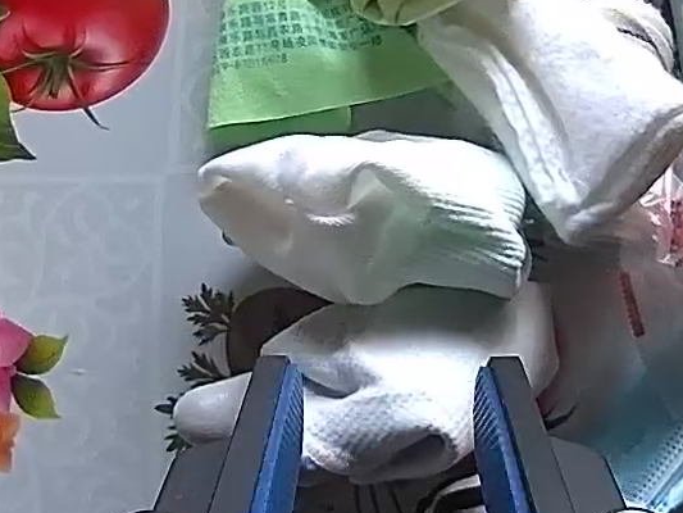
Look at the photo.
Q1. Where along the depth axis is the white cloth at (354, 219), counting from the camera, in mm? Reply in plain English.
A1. The white cloth at (354, 219) has a depth from the camera of 182 millimeters.

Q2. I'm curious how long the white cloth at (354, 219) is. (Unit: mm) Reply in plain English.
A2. Measured along its longest side, the white cloth at (354, 219) is about 80 millimeters.

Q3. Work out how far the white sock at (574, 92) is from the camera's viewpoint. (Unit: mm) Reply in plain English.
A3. Looking through the camera, the white sock at (574, 92) is about 200 millimeters away.

